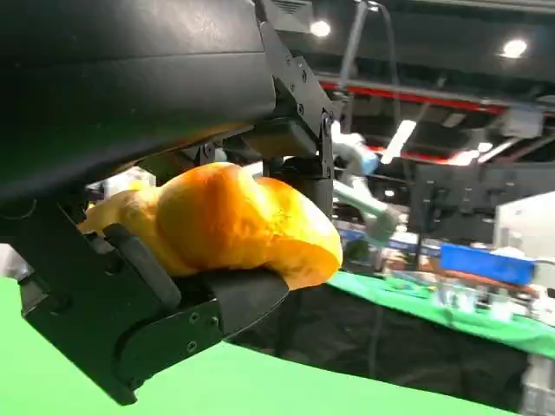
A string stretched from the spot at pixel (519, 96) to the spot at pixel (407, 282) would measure 3.48 m.
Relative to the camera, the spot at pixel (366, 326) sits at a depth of 0.85 m.
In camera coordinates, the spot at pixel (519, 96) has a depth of 3.57 m.
